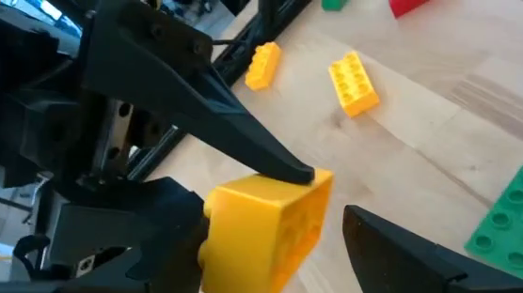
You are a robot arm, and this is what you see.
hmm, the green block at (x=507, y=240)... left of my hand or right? right
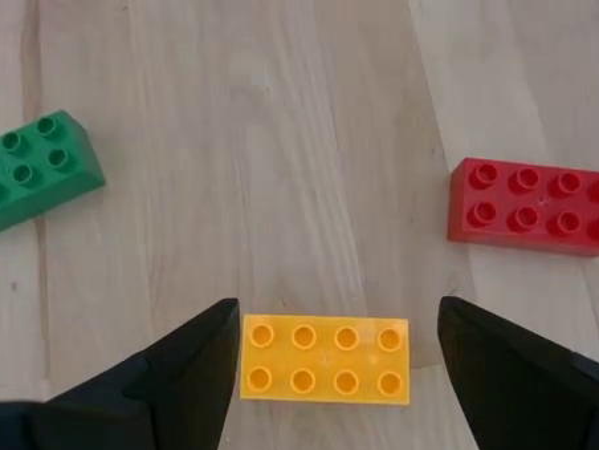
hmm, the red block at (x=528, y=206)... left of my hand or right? right
